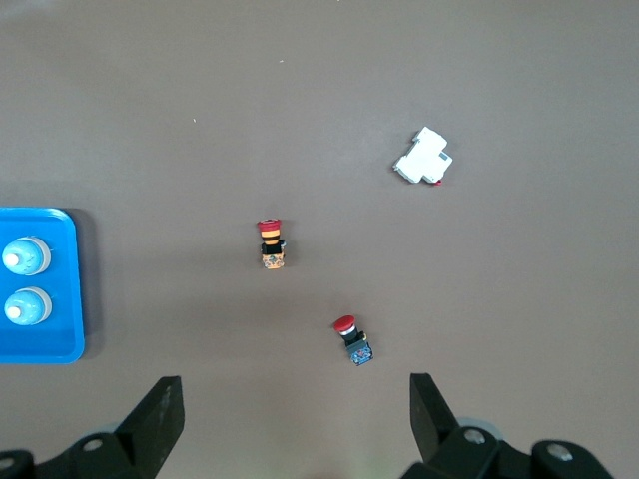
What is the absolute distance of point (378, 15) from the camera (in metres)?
0.593

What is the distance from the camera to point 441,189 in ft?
2.062

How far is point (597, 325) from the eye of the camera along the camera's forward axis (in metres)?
0.657

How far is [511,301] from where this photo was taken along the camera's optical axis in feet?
2.142

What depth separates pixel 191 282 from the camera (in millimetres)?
655

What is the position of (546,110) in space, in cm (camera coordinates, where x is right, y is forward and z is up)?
(35.8, 60.9, 20.8)

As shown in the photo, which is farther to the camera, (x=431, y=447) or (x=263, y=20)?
(x=263, y=20)

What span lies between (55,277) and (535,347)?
83.4cm

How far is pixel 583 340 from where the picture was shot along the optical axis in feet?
2.167

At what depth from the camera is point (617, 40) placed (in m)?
0.592

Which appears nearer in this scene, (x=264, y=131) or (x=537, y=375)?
(x=264, y=131)

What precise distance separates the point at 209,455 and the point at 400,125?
672 millimetres

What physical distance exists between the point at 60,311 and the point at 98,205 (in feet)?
0.657

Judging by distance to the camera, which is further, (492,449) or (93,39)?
(93,39)

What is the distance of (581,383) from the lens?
2.204 ft

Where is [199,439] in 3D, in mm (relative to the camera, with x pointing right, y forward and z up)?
(-223, 697, -361)

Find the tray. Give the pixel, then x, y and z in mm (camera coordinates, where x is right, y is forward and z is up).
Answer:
(62, 299), at (-446, 658, -101)

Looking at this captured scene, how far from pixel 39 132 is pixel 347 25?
0.526 meters
